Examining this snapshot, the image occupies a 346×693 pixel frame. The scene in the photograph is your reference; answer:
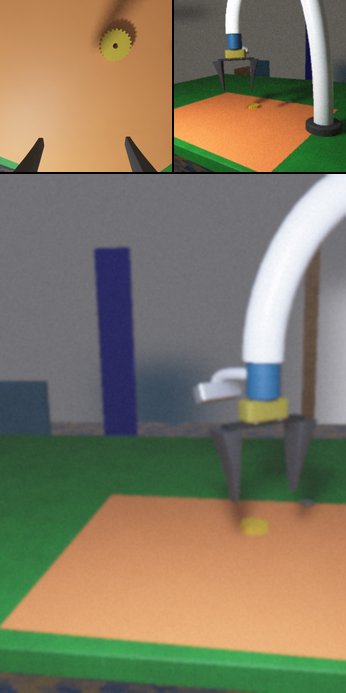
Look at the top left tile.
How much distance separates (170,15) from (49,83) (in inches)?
7.13

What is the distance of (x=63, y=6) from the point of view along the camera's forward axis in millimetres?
162

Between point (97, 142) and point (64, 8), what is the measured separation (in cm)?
22.1

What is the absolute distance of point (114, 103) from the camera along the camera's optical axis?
21.9cm

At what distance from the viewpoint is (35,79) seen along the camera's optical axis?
0.653ft

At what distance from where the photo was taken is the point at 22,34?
0.174 metres

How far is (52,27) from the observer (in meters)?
0.171

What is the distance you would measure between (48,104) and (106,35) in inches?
5.25

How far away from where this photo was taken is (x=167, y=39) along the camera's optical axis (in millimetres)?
179

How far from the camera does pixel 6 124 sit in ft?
0.762

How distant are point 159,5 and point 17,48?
0.185 metres

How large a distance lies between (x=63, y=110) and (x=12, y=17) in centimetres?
14.5

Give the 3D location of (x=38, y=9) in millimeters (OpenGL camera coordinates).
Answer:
(-56, 90, -163)

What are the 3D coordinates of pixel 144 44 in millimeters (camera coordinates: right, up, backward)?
(78, 55, -182)

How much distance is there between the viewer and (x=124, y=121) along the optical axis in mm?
235

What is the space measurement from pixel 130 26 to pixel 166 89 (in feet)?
0.370

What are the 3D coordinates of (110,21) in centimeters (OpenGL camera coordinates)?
(3.0, 8.0, -16.9)

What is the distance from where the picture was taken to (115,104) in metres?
0.219
